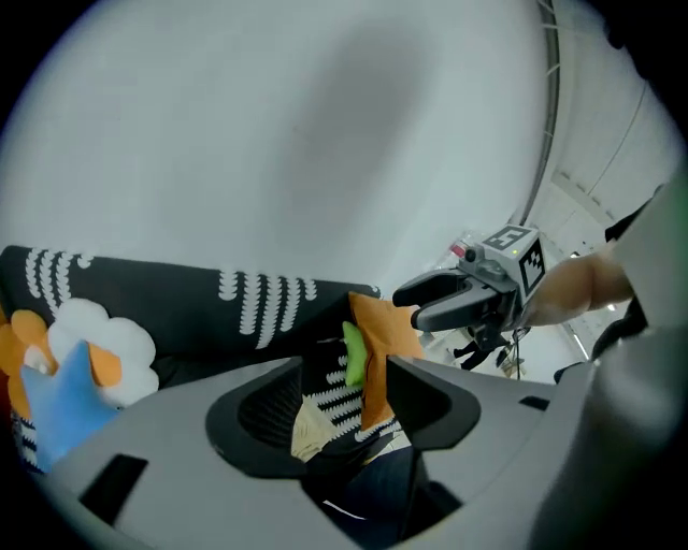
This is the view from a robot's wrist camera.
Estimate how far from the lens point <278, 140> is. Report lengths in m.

0.223m

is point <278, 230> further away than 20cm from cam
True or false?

true

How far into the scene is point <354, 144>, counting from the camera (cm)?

28.5cm

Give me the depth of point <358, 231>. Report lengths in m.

0.459m

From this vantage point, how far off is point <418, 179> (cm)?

42.5cm

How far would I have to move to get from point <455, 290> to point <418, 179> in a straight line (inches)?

15.4in

